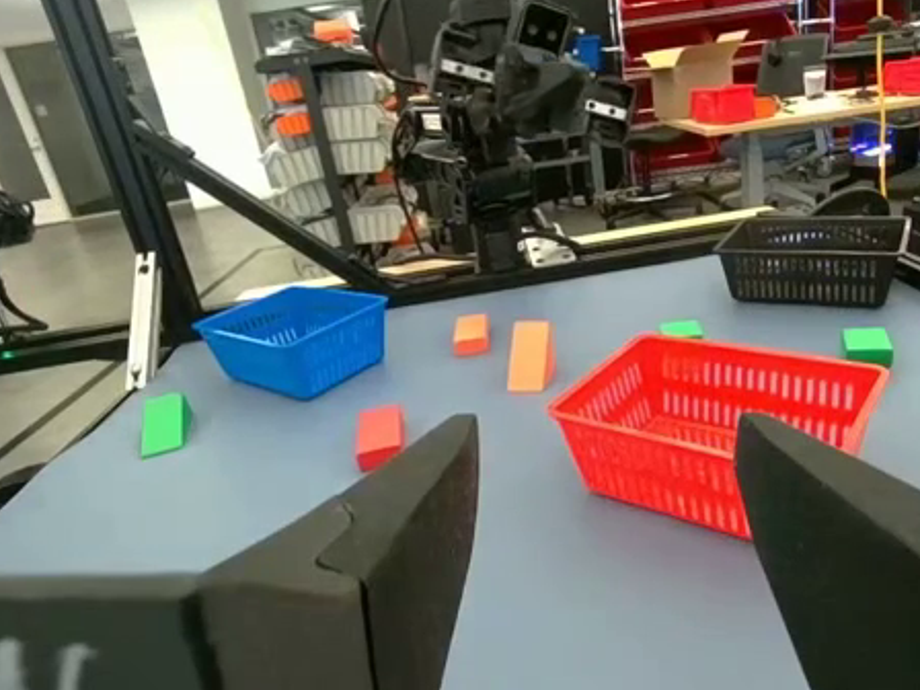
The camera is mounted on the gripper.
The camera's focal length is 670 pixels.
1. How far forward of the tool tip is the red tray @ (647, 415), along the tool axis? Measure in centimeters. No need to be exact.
Approx. 29 centimeters.
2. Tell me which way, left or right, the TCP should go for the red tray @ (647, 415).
Right.
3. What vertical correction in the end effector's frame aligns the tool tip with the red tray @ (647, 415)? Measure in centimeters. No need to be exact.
15 centimeters down.
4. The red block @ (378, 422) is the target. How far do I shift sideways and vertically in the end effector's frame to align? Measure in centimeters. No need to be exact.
12 centimeters to the left, then 17 centimeters down.
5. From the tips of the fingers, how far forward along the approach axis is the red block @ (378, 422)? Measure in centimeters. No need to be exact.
Approx. 31 centimeters.
